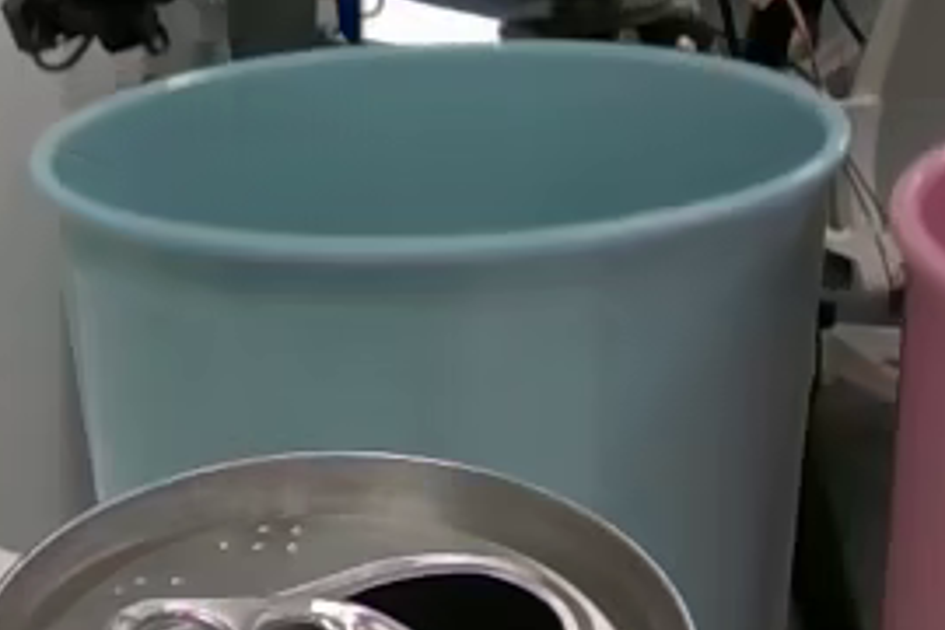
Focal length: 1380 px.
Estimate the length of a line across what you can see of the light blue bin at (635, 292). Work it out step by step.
True span ~ 13.7 cm
Opposite edges: (74, 332), (803, 422)
Span in pixels = sqrt((803 - 74)**2 + (422 - 332)**2) = 735 px
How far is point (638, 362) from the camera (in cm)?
22.3
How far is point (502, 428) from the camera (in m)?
0.223
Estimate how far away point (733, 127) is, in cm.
31.2
